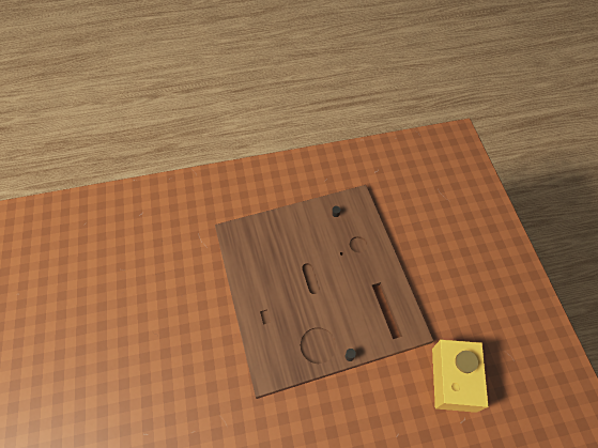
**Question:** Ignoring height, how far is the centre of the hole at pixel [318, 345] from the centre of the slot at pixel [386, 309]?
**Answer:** 9.1 centimeters.

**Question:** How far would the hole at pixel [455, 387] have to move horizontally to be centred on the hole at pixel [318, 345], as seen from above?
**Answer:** 14.9 centimeters.

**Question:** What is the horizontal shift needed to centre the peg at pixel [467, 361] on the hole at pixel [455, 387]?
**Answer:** 2.8 centimeters.

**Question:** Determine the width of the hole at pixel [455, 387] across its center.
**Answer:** 0.8 centimeters.

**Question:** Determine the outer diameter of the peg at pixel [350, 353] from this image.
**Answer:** 1.1 centimeters.

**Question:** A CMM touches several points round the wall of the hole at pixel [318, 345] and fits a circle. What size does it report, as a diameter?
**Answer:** 4.1 centimeters.

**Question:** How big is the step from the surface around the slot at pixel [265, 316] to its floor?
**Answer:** 0.4 centimeters.

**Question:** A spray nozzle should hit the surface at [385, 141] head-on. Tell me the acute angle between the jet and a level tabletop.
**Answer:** 90°.

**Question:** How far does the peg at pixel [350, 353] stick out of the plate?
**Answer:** 1.5 centimeters.

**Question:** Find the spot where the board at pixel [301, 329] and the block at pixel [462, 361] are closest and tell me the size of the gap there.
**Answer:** 0.6 centimeters.

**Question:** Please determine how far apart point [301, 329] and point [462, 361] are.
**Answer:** 17.8 centimeters.

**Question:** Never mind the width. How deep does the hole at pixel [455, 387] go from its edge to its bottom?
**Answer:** 0.3 centimeters.

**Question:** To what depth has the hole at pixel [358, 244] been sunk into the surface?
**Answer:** 0.4 centimeters.

